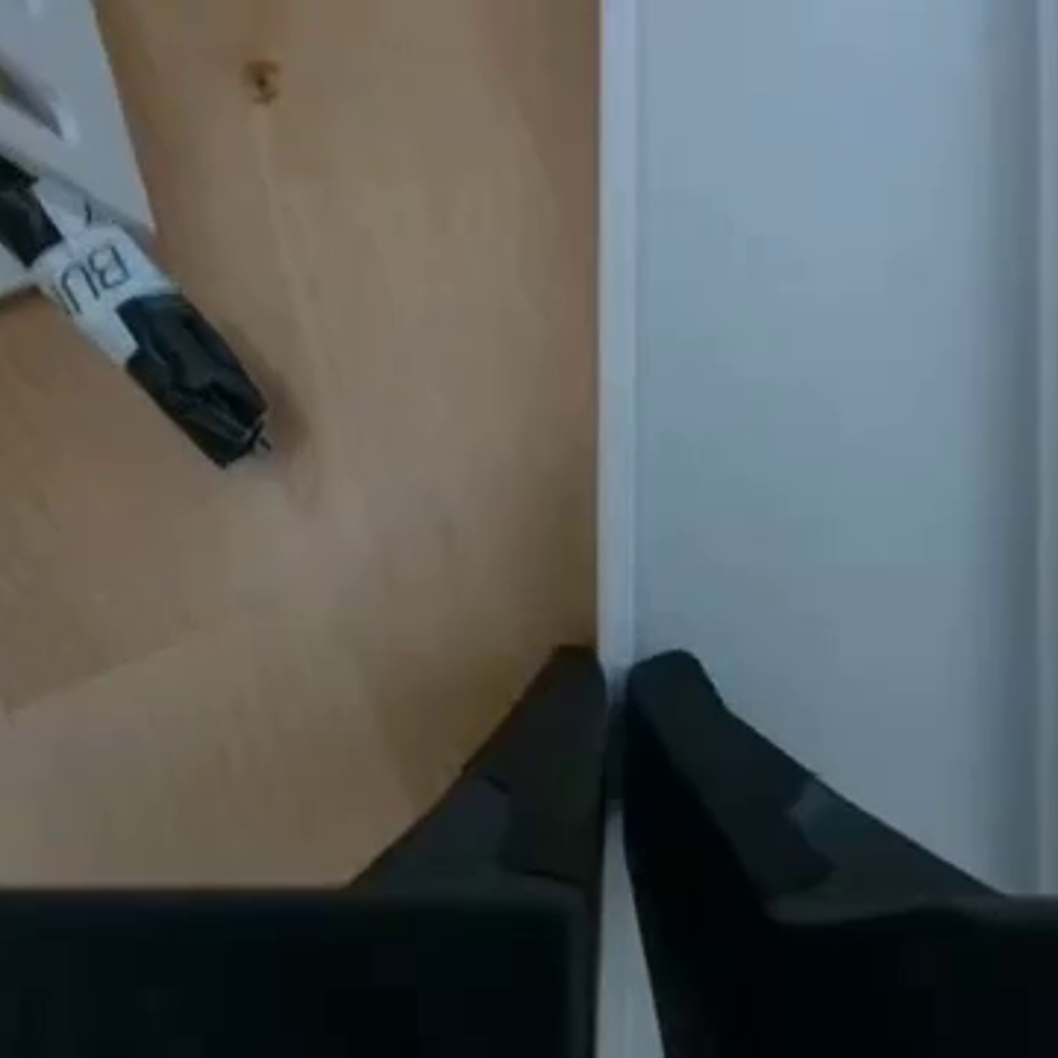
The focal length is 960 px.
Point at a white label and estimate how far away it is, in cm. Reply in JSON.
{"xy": [95, 268], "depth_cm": 10.3}
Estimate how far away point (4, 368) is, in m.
0.109
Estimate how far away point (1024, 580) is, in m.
0.106
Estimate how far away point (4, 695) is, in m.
0.112
